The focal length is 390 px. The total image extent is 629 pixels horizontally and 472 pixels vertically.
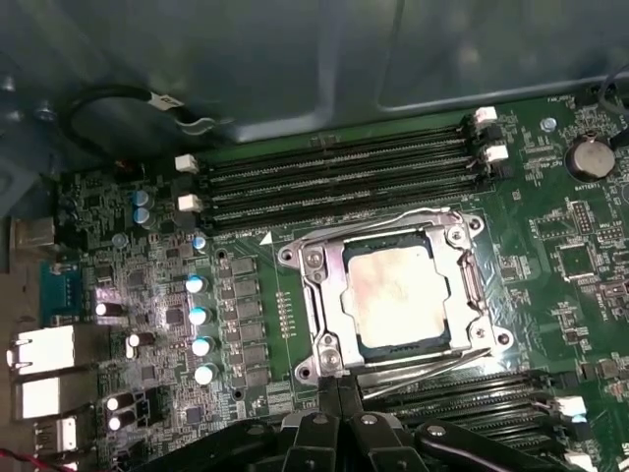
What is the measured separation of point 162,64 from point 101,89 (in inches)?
1.01

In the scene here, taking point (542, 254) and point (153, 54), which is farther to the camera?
point (542, 254)

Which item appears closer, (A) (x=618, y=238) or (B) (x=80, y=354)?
(B) (x=80, y=354)

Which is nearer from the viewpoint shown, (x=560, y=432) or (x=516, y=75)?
(x=560, y=432)

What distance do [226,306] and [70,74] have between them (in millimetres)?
114

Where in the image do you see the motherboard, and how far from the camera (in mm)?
[550,265], 190 mm

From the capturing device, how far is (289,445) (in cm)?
10.6

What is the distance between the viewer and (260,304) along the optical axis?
188 mm

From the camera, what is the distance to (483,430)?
0.172m

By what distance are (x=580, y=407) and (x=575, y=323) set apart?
4.2 centimetres

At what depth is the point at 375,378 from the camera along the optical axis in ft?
0.589

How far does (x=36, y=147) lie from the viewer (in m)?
0.153

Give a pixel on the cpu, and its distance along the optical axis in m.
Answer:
(399, 294), 0.181 m

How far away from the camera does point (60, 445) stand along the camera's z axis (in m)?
0.163

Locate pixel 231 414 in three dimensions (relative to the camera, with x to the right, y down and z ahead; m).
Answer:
(-0.038, 0.080, 0.179)

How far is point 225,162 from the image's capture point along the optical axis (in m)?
0.200

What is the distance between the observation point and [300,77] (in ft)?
0.543

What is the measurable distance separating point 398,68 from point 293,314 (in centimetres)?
12.1

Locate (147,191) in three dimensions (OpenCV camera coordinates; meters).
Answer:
(-0.086, -0.026, 0.202)
